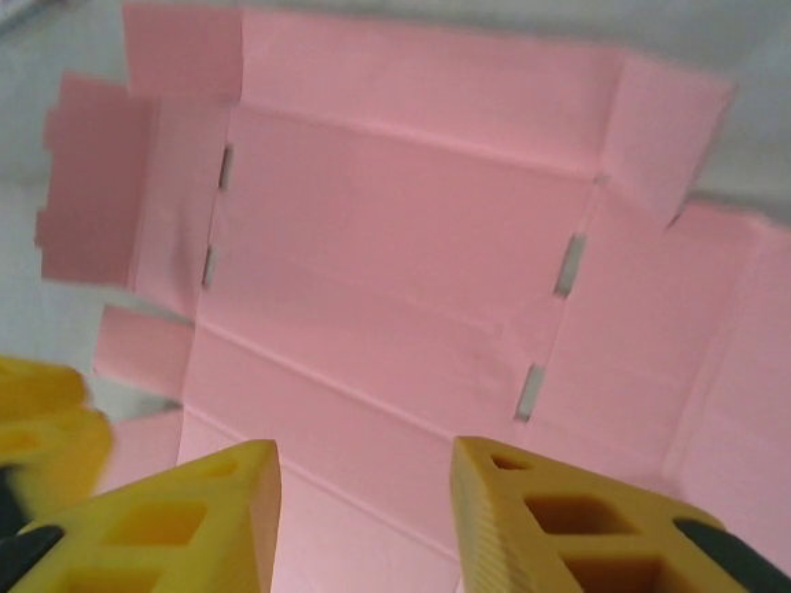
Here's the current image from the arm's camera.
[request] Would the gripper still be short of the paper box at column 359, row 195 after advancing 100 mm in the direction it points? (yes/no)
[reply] yes
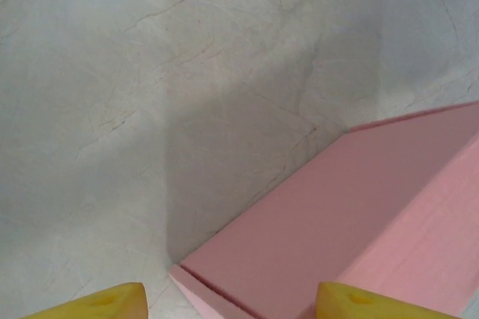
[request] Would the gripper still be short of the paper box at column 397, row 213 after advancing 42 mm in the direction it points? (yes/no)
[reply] no
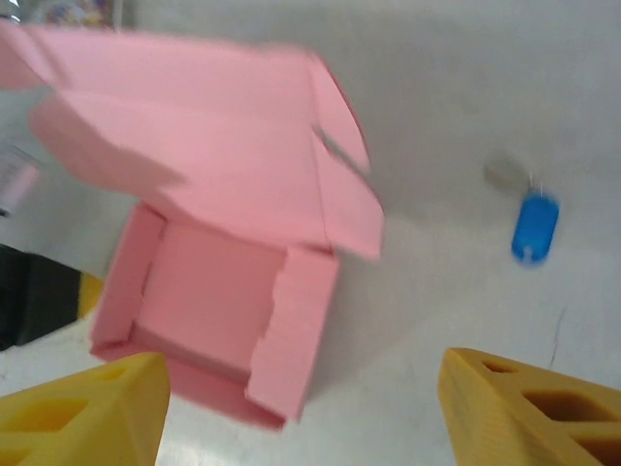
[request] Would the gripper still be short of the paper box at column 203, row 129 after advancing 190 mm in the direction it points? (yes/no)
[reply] no
